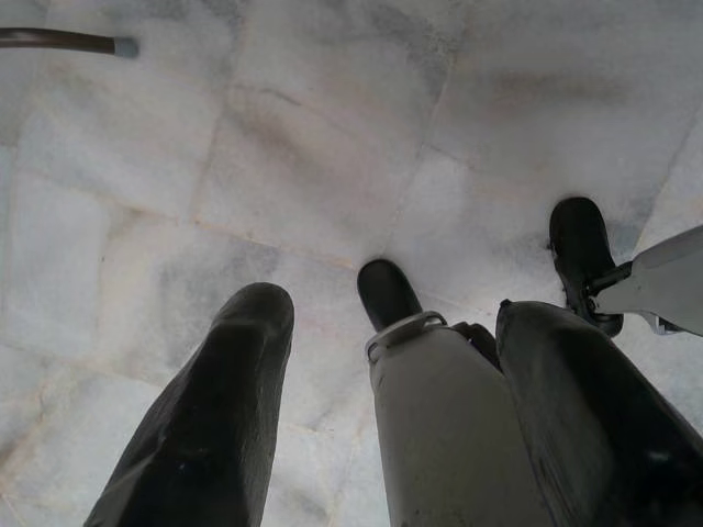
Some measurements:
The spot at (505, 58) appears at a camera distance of 593 mm.
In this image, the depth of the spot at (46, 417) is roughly 680 mm.
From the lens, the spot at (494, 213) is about 615 mm away.
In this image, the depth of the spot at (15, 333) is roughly 670 mm.
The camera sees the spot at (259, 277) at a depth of 641 mm.
